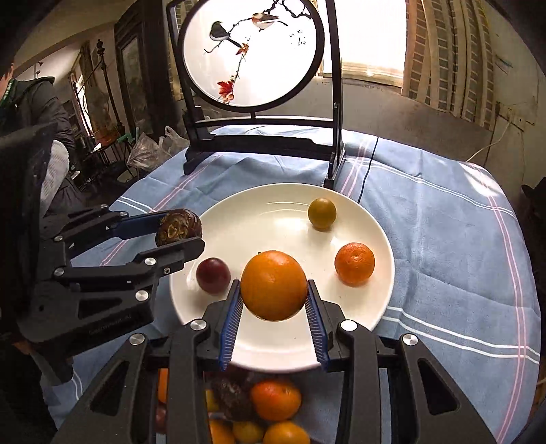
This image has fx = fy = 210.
Estimate the distance between the camera and the green-yellow fruit at x=321, y=213. about 26.3 cm
Compared to 7 cm, is the large orange at x=273, y=285 wider? no
Looking at this photo, what's the depth of the dark red fruit at x=213, y=275? about 20.9 cm
At what distance from the camera does the blue tablecloth at x=443, y=239 appear? about 24.4 cm
How far from the camera would you say the large orange at x=273, y=285 is? about 10.2 cm
